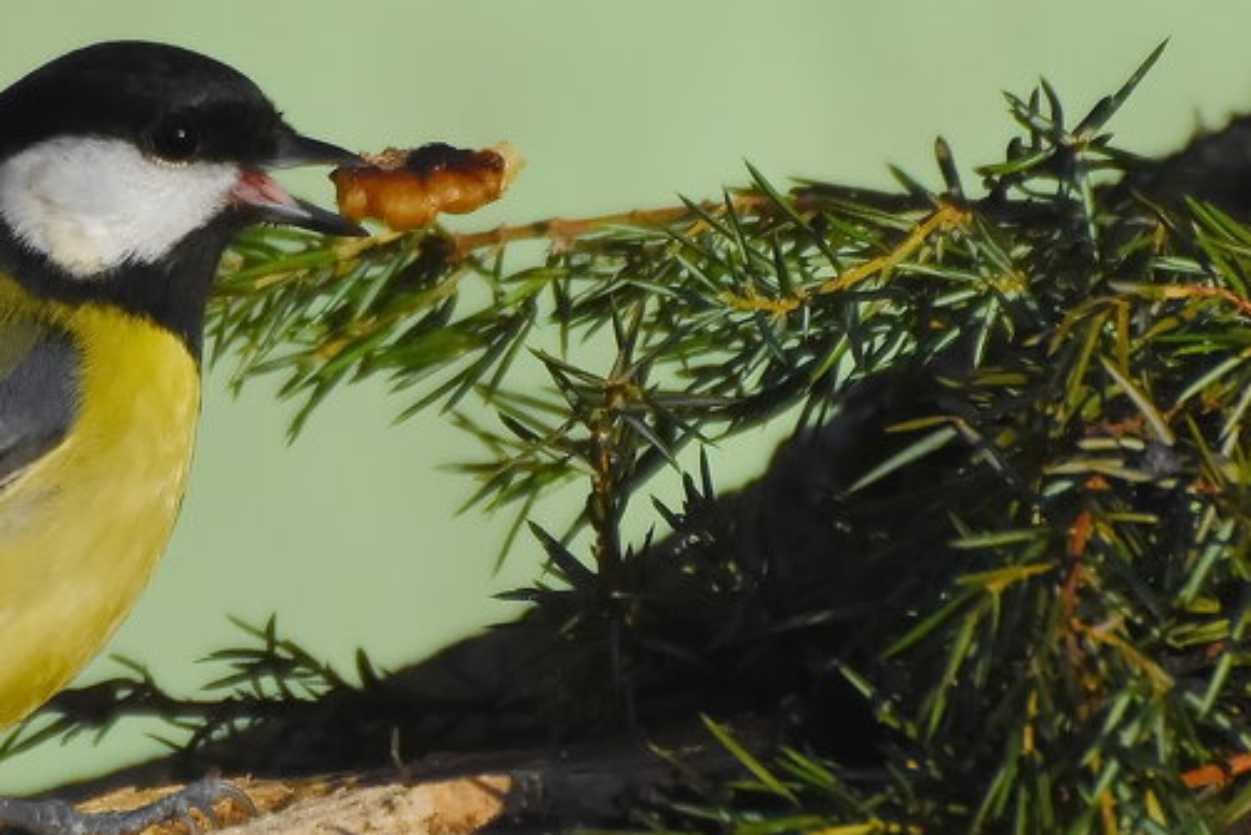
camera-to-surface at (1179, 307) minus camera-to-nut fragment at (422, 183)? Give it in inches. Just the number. -2.6
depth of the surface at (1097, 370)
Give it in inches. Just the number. 10.3
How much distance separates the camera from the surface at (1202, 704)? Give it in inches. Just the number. 9.7
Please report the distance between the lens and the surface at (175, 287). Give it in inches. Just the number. 14.9
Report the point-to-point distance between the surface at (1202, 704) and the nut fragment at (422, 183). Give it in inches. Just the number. 4.3
